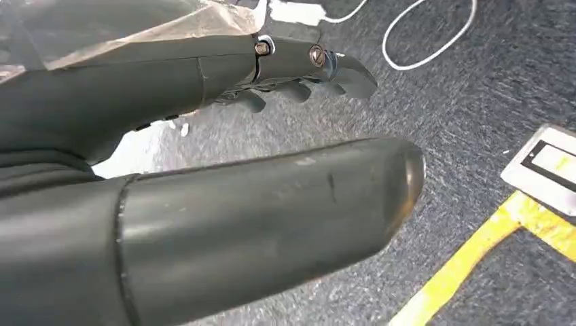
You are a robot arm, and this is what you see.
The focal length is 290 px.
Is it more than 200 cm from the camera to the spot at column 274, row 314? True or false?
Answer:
False
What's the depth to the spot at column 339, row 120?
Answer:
Roughly 76.9 cm.
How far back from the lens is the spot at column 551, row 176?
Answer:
47.2 cm, roughly.
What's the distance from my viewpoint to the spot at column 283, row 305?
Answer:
The depth is 70.2 cm.
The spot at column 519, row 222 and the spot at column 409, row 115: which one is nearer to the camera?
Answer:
The spot at column 519, row 222 is closer to the camera.
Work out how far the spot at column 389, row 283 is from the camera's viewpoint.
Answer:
The camera is 57.7 cm from the spot at column 389, row 283.
